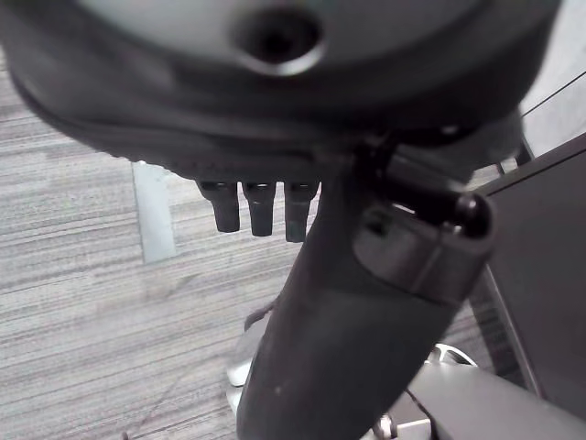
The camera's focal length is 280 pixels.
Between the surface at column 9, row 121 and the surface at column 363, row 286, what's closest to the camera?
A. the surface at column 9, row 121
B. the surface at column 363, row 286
B
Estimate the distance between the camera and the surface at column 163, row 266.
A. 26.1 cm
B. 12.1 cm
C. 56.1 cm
C
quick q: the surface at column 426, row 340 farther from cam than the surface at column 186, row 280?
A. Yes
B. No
B
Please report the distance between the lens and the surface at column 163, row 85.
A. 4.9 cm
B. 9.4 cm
A
